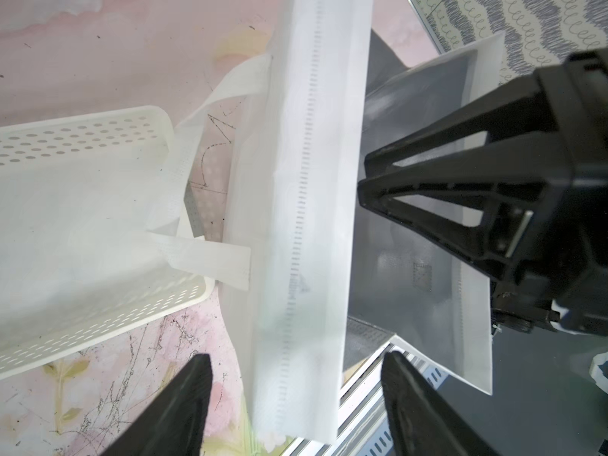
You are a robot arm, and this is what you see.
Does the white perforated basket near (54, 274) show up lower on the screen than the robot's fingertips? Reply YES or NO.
NO
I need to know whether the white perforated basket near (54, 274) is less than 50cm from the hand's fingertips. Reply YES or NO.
YES
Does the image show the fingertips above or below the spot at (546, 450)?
above
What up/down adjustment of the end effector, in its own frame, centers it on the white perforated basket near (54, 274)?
10.9cm down
